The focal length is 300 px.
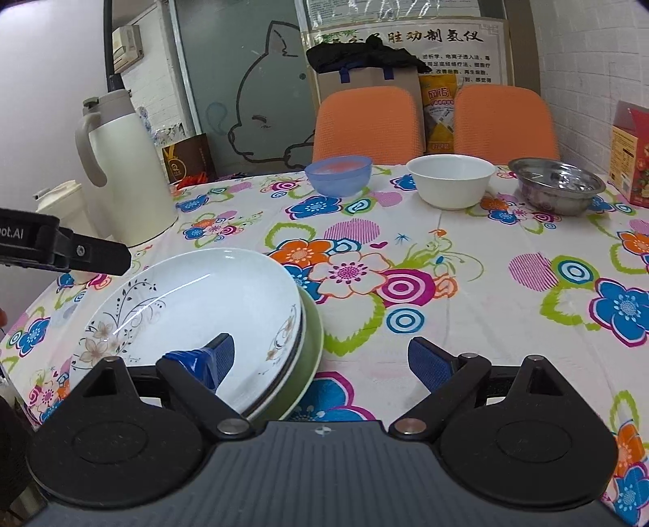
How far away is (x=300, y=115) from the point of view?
1436 mm

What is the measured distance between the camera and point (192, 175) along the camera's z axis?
1.565 metres

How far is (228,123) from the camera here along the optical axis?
61.26 inches

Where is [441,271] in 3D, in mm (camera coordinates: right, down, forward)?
(101, 6, 249)

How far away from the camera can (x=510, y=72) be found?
96.8cm

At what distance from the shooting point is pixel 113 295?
21.4 centimetres

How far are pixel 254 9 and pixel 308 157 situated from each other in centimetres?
90.7

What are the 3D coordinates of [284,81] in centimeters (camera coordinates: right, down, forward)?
(-20.7, -93.8, 134.5)

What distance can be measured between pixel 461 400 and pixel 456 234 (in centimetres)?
26.0

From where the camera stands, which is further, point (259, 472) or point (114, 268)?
point (114, 268)

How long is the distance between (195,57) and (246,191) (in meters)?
1.476

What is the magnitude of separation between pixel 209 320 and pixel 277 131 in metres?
1.515

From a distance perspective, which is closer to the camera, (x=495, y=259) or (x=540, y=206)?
(x=495, y=259)

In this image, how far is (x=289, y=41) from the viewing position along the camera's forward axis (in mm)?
1204

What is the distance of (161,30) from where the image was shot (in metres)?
1.253

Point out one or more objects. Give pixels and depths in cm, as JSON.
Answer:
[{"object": "wall poster", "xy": [405, 39], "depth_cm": 103.9}]

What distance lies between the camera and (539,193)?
0.290 m

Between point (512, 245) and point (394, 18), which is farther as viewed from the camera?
point (394, 18)
